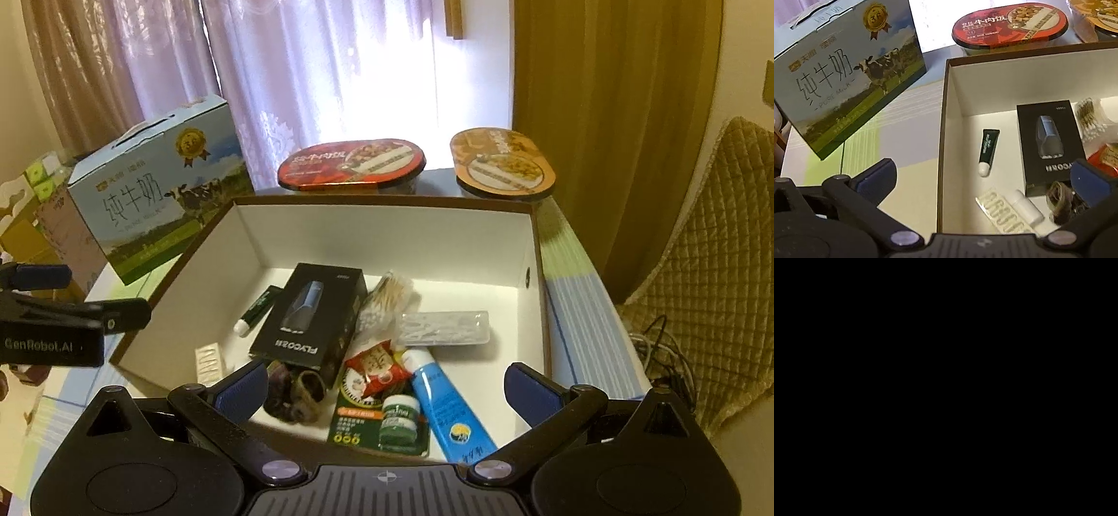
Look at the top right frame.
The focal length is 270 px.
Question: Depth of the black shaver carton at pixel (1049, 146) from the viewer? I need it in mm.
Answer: 327 mm

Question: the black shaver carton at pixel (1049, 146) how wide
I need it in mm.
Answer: 79 mm

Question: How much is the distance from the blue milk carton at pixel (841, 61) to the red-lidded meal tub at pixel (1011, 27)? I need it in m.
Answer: 0.287 m

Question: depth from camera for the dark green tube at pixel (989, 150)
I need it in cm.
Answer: 37.9 cm

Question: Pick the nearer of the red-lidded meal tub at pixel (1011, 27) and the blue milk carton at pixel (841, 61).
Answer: The blue milk carton

